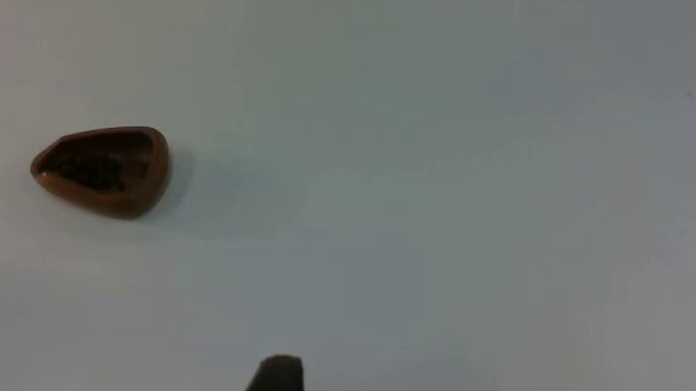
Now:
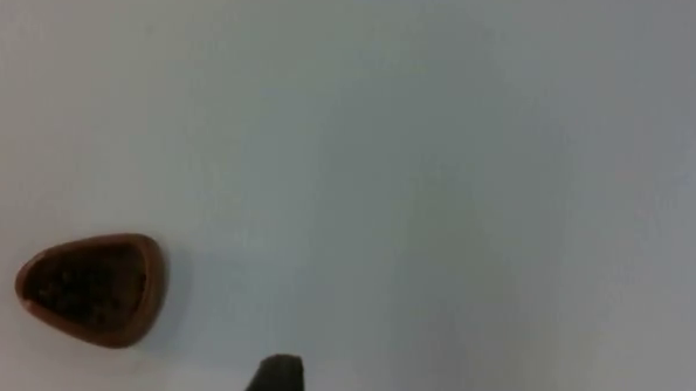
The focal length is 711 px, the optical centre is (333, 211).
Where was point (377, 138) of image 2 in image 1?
[360, 77]
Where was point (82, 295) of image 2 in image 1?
[92, 177]
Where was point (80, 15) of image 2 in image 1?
[105, 0]
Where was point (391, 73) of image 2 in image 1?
[371, 35]
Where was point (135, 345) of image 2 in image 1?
[138, 219]
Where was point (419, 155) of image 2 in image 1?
[397, 87]
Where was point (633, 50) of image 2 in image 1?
[576, 21]
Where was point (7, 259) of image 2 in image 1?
[24, 158]
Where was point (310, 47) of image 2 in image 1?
[302, 19]
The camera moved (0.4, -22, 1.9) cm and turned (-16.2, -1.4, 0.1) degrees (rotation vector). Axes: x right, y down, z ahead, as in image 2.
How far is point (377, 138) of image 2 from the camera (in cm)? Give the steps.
In image 1: (360, 77)
Lens distortion: small
Without the rotation = (360, 77) rotated by (16.2, 1.4, -0.1) degrees = (381, -150)
Shift in y = -150 − 138 = -288 px
Pixels from centre = -150 − 211 = -361 px
Depth = (focal length × move down − pixels from centre × move ahead) ÷ shift = (711 × (-22) − (-361) × 1.9) ÷ (-288) = (-15642 − (-685.9)) ÷ (-288) = -14956.1 ÷ (-288) = 51.9 cm
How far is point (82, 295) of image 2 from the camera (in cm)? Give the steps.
In image 1: (92, 177)
Lens distortion: small
Without the rotation = (92, 177) rotated by (16.2, 1.4, -0.1) degrees = (98, -31)
Shift in y = -31 − 295 = -326 px
Pixels from centre = -31 − 211 = -242 px
Depth = (focal length × move down − pixels from centre × move ahead) ÷ shift = (711 × (-22) − (-242) × 1.9) ÷ (-326) = (-15642 − (-459.8)) ÷ (-326) = -15182.2 ÷ (-326) = 46.6 cm
